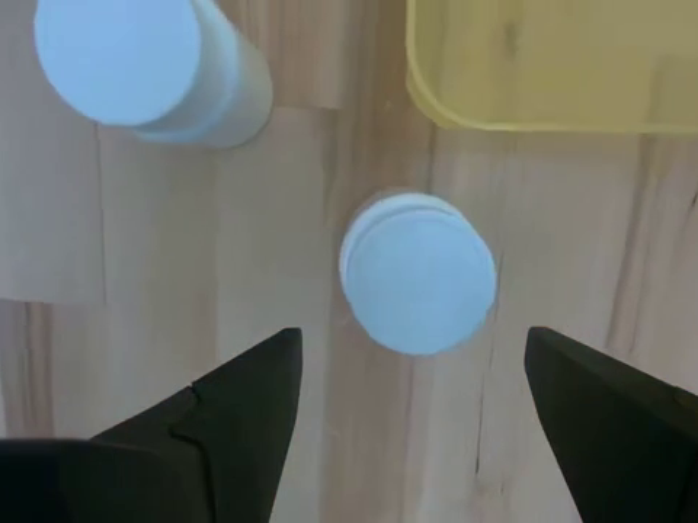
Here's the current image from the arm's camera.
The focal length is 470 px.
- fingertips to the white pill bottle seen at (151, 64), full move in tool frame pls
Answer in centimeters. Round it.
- In the end effector's own frame, reaching the white pill bottle seen at (151, 64) takes a move of 6 centimeters left, 6 centimeters up and 1 centimeter forward.
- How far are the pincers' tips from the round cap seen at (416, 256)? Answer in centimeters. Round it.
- Measured from the fingertips, the round cap seen at (416, 256) is 2 centimeters away.
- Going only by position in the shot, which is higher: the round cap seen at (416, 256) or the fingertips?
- In the shot, the round cap seen at (416, 256) appears higher than the fingertips.
